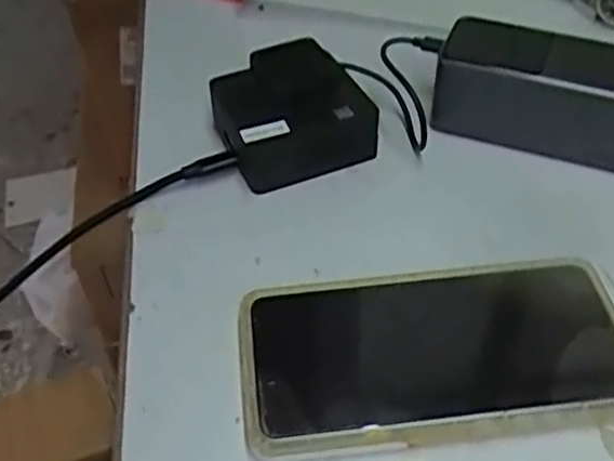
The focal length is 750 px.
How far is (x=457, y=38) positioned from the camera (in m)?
0.438

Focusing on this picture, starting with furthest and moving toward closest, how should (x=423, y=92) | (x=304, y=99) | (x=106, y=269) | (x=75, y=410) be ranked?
1. (x=75, y=410)
2. (x=106, y=269)
3. (x=423, y=92)
4. (x=304, y=99)

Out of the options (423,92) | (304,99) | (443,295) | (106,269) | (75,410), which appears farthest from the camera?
(75,410)

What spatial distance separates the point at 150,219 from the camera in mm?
401

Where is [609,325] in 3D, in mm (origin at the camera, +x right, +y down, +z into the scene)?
(135, 42, 330)

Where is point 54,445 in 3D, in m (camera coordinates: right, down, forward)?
(-0.377, 0.321, 1.120)

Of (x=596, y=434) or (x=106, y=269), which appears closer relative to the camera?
(x=596, y=434)

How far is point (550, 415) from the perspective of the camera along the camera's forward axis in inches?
11.94

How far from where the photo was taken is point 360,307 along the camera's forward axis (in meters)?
0.346

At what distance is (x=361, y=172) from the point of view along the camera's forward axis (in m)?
0.430

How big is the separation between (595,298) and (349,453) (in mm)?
135

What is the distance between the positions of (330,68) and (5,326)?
1058mm

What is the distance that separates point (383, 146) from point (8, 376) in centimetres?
106.3

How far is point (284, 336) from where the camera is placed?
33.3 centimetres

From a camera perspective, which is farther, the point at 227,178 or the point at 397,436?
the point at 227,178

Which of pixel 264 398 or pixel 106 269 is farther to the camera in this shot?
pixel 106 269

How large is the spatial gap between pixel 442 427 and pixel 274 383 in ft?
0.239

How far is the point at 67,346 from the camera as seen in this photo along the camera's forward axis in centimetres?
125.3

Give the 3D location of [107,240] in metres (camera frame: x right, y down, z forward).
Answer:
(-0.228, 0.012, 0.855)

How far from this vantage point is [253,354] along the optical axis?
12.81 inches

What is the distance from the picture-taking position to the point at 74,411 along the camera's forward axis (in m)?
1.090

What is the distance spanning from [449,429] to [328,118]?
7.28 inches

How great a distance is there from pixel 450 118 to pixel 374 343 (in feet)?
0.551
